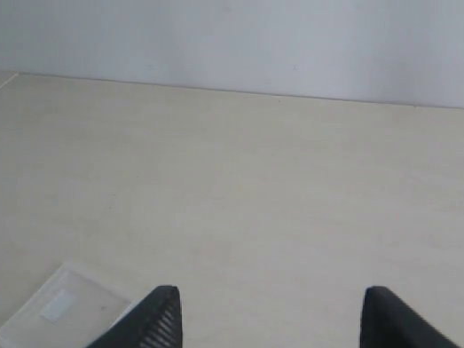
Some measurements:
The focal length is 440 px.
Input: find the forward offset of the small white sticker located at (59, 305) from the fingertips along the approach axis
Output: Around 29.6 centimetres forward.
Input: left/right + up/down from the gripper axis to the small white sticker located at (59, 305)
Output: You'd move 21.8 centimetres left and 19.7 centimetres down.
